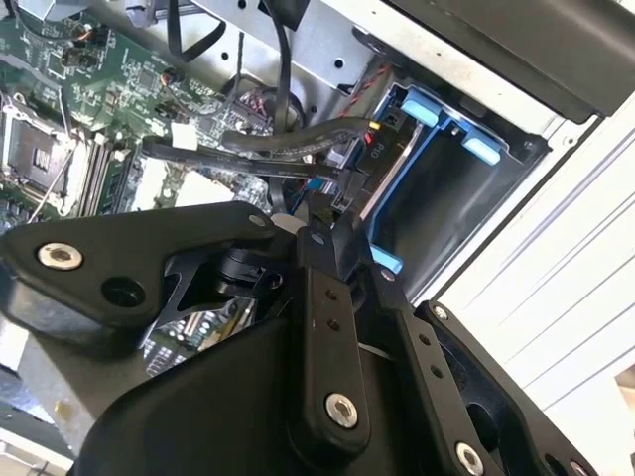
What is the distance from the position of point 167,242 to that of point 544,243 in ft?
1.170

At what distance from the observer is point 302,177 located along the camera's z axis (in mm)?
189

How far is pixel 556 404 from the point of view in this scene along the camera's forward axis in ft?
1.423

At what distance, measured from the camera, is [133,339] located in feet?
0.220

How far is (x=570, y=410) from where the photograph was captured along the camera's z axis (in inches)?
17.17

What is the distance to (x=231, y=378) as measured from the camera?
69mm

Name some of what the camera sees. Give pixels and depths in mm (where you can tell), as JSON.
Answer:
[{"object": "black connector", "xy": [372, 149], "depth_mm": 176}, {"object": "black disk wire", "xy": [249, 160]}]

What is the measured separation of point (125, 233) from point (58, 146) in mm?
347

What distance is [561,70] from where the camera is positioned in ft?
0.453

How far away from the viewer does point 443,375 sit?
0.083 metres

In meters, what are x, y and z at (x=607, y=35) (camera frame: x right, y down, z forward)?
(0.099, -0.069, 0.133)

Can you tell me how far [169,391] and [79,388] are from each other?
14 millimetres

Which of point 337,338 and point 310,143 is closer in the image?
point 337,338

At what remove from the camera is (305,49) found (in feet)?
0.703

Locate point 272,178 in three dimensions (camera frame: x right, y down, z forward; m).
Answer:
(-0.025, -0.034, 0.222)

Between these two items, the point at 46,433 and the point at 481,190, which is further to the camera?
the point at 46,433

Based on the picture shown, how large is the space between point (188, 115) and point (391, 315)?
28.3 cm
